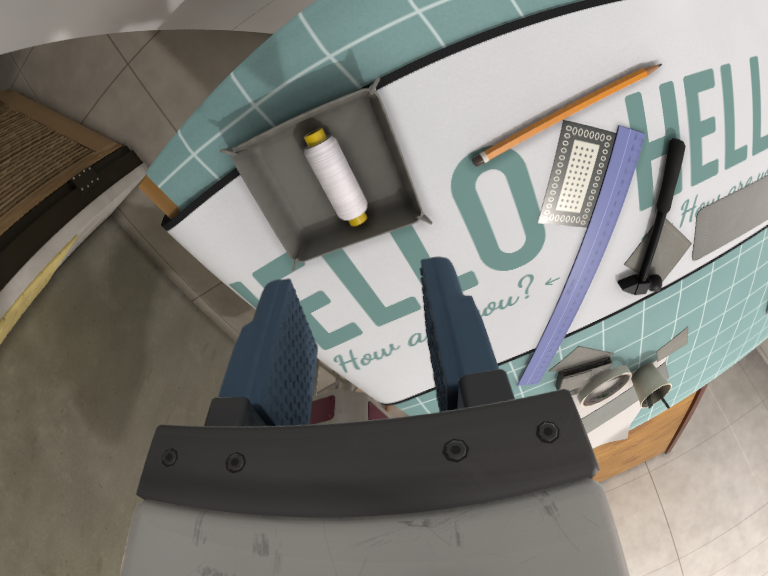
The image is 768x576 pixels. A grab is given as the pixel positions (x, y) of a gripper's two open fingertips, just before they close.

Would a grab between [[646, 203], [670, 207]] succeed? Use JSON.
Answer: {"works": true}

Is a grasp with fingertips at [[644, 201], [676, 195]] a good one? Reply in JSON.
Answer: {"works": true}

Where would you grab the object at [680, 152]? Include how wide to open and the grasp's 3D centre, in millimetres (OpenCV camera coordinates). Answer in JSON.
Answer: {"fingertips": [[642, 218], [667, 221]], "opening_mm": 36, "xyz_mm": [249, -62, 250]}

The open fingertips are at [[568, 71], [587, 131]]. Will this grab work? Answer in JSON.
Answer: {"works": true}

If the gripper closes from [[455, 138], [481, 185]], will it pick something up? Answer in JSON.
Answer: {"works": false, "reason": "off_balance"}

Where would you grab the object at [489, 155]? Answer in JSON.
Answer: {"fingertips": [[561, 87], [576, 125]]}

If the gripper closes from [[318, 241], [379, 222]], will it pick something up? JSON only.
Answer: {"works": false, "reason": "slips"}

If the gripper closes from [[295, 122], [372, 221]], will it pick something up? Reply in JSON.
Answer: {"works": false, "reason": "blocked"}

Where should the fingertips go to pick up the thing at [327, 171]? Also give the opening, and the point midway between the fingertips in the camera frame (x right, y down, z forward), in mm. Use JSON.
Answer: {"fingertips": [[309, 185], [368, 159]], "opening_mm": 44, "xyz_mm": [-30, -76, 223]}

